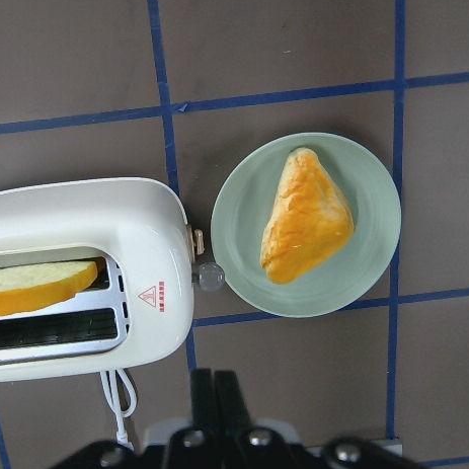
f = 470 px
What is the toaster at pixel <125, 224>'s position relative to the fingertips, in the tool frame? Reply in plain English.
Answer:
My fingers reach the toaster at pixel <125, 224> once I move 51 mm left, 45 mm up and 189 mm forward.
